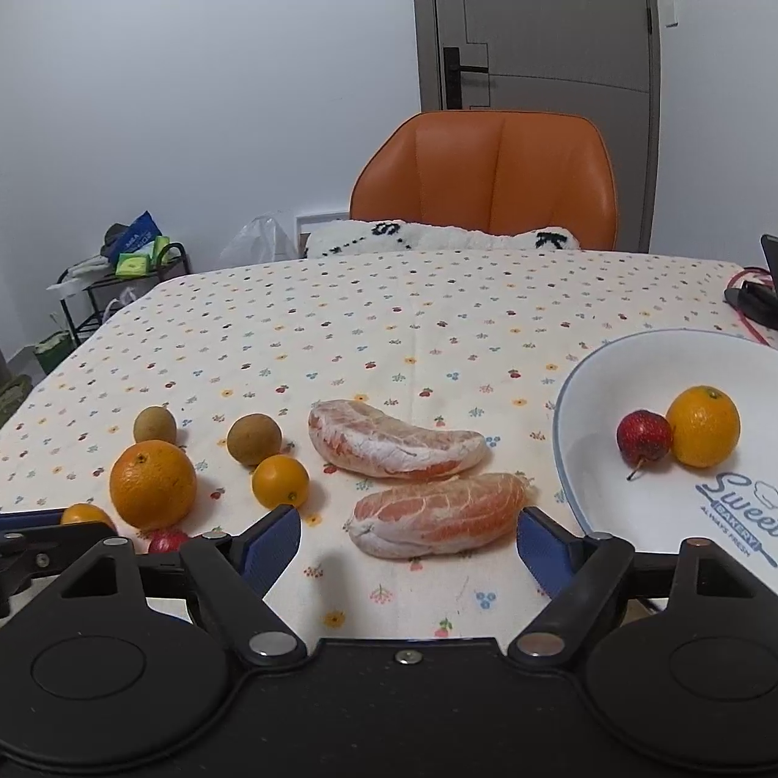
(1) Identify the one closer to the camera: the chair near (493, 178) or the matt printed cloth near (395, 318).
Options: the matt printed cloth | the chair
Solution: the matt printed cloth
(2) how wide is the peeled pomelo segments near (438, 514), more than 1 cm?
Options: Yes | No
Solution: Yes
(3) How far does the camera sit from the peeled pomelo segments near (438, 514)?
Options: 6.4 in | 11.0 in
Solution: 6.4 in
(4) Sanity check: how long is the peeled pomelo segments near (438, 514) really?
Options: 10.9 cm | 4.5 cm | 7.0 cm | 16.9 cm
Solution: 7.0 cm
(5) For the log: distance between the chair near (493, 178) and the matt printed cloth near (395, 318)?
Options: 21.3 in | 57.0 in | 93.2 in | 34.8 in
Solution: 21.3 in
